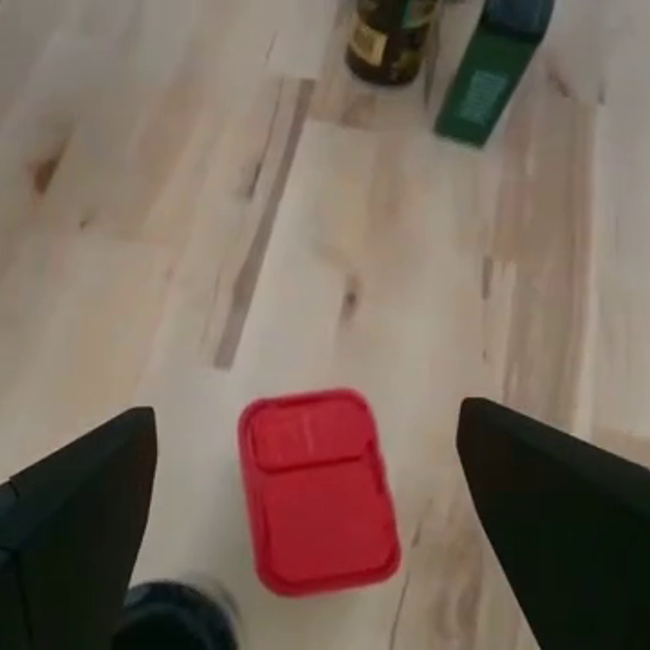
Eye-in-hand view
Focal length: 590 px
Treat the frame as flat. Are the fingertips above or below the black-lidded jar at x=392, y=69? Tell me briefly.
The fingertips appear below the black-lidded jar at x=392, y=69 in the frame.

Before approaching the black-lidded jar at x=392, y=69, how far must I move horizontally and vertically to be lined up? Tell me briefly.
0.071 m right and 0.083 m up.

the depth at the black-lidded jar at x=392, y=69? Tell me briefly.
Somewhere near 0.348 m.

